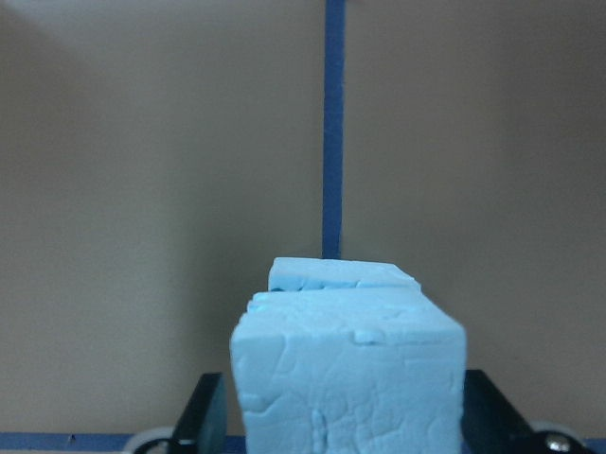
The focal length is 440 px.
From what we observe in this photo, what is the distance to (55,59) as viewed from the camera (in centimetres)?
22.6

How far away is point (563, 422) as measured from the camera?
229 mm

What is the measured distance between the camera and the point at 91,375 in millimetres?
236

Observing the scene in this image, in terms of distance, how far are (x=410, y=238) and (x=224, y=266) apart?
0.097 m

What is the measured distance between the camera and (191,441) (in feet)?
0.366

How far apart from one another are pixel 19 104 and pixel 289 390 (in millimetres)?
213

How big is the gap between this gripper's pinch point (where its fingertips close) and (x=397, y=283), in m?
0.046

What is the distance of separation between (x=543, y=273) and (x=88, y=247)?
23.7cm

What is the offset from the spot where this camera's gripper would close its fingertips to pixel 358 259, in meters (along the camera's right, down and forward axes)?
(0.015, -0.041, 0.067)

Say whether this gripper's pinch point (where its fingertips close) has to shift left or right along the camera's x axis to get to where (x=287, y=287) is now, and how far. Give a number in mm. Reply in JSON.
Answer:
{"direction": "left", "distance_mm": 19}

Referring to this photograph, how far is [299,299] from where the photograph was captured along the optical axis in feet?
0.490

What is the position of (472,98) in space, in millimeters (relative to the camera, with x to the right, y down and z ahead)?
(83, -65, 220)

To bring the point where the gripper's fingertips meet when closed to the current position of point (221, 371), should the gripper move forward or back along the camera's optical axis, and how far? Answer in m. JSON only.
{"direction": "forward", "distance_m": 0.073}

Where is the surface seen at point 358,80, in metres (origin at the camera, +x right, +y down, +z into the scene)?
(0.027, -0.075, 0.221)

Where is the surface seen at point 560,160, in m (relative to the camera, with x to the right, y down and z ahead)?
(0.128, -0.035, 0.221)

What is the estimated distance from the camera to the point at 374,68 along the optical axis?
0.724ft

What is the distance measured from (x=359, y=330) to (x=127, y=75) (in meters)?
0.187

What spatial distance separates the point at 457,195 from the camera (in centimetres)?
22.3

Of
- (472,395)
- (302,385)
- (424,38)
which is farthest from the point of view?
(424,38)

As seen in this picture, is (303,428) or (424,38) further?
(424,38)

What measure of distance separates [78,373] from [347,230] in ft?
0.536

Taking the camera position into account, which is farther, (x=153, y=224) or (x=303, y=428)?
(x=153, y=224)

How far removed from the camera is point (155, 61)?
22.4cm

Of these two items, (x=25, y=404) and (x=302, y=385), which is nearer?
(x=302, y=385)

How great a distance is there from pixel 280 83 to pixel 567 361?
0.206m

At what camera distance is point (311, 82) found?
8.75 inches

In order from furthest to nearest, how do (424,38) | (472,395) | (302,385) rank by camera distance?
1. (424,38)
2. (472,395)
3. (302,385)
